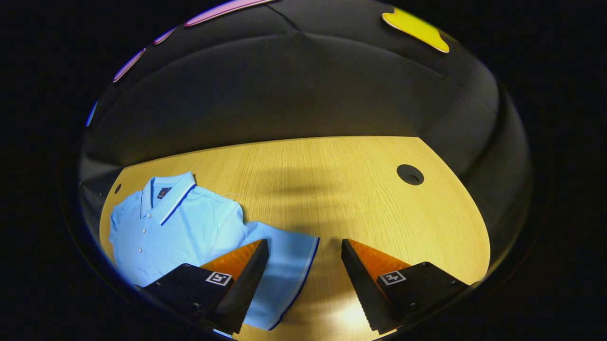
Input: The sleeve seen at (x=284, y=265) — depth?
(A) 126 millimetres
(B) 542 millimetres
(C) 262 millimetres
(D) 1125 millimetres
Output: (A) 126 millimetres
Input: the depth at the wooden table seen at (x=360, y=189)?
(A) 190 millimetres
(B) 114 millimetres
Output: (A) 190 millimetres
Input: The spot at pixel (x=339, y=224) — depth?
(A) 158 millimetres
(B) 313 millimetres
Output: (A) 158 millimetres
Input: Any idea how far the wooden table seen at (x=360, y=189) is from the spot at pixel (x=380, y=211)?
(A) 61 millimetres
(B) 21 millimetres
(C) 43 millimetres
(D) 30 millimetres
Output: (C) 43 millimetres
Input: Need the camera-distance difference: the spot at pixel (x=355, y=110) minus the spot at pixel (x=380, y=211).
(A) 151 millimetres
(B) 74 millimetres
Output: (B) 74 millimetres
